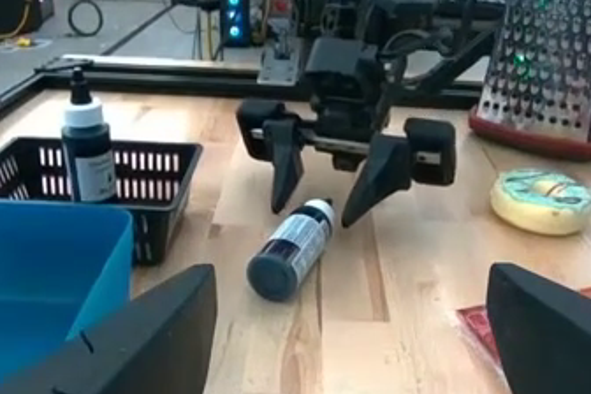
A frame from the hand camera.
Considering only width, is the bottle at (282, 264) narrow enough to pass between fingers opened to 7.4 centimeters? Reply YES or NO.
YES
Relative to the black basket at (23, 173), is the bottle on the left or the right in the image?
right
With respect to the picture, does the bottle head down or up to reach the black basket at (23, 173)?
up
